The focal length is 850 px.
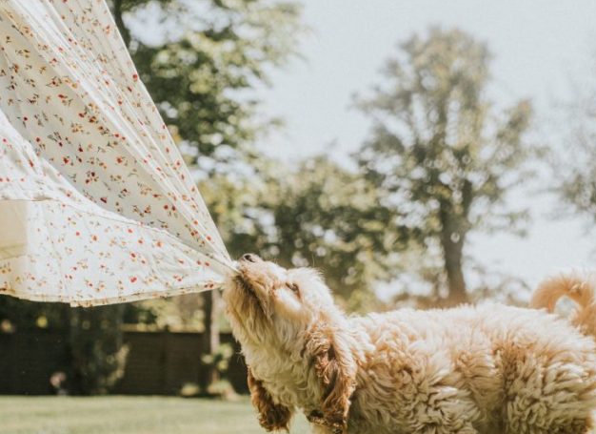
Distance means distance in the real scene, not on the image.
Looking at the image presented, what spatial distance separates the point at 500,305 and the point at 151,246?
5.52 feet

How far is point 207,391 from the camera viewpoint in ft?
73.9

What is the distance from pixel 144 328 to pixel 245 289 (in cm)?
2429

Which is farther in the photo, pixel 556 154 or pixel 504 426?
pixel 556 154

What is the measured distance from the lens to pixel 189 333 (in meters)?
24.6

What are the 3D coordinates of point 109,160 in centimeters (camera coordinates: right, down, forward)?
(-60, -18, 270)

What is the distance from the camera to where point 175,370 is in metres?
24.2

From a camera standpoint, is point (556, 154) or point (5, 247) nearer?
point (5, 247)

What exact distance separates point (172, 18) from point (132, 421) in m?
13.6

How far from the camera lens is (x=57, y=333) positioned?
2203cm

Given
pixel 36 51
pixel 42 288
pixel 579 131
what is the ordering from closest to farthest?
pixel 36 51
pixel 42 288
pixel 579 131

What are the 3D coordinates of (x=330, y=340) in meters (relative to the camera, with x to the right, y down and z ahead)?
(0.13, 0.50, 3.43)

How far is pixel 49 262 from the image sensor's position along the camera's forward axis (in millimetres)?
3251

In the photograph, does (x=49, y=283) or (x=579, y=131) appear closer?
(x=49, y=283)

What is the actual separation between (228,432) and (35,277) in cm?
518

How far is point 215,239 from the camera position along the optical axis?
118 inches

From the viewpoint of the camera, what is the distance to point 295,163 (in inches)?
1536

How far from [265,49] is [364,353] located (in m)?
19.2

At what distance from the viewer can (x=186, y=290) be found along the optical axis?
3208 mm

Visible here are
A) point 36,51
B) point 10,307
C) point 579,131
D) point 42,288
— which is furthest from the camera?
point 579,131

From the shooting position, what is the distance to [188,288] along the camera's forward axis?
319 cm

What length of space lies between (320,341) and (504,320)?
0.88 m

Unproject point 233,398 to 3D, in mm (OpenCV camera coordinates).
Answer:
(-1651, 4647, 21590)
